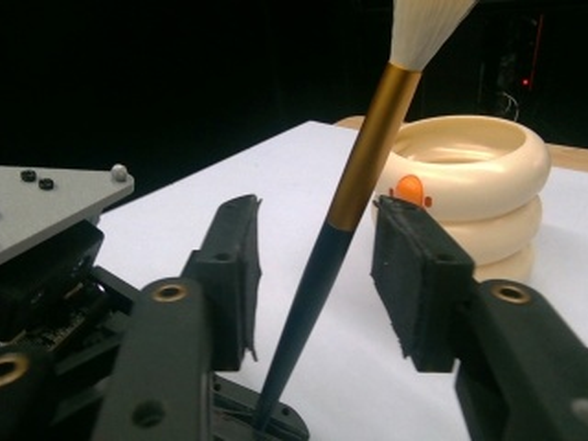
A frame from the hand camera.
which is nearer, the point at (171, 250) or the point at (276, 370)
point at (276, 370)
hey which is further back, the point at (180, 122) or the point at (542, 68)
point at (542, 68)
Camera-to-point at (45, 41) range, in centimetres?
76.0
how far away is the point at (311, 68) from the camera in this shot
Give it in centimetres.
133.7
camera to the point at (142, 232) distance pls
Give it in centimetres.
40.9
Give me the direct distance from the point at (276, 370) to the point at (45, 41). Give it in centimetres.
89.1
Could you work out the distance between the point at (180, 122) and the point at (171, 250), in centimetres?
73.4
